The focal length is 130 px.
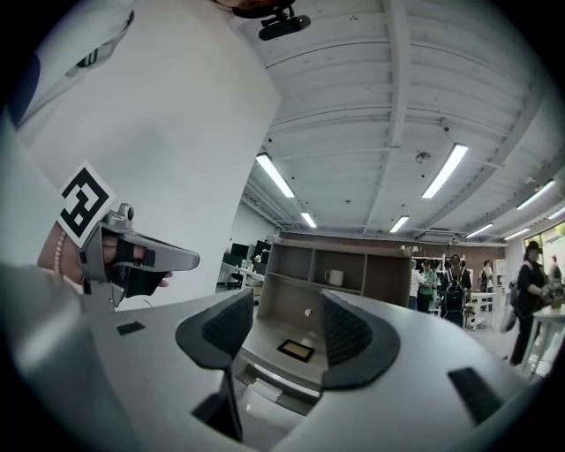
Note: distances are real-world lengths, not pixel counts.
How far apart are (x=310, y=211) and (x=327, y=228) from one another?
132.6 cm

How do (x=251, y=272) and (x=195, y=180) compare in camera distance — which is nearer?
(x=195, y=180)

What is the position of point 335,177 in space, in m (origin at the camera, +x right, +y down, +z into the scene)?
(1.035, -0.976, 2.522)

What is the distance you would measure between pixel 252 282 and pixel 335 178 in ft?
9.76

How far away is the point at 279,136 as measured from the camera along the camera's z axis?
1.86m

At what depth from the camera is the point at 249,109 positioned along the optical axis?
0.83m

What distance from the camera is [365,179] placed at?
7.620 ft

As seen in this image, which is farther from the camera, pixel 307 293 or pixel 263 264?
pixel 263 264

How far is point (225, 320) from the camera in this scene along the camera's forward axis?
0.211 ft

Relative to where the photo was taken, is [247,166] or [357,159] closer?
[247,166]

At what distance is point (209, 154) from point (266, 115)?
2.571 ft

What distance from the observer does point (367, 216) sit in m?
3.70

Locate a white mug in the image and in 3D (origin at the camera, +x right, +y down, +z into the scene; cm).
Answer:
(334, 277), at (30.0, 31.6, 73.8)

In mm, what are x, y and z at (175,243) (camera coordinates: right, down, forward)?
(-497, 83, 506)

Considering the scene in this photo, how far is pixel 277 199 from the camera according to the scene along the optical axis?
4022mm

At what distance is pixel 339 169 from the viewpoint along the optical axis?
2.29m

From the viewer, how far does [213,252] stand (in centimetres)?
69.7

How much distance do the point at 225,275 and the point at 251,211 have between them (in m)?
2.35
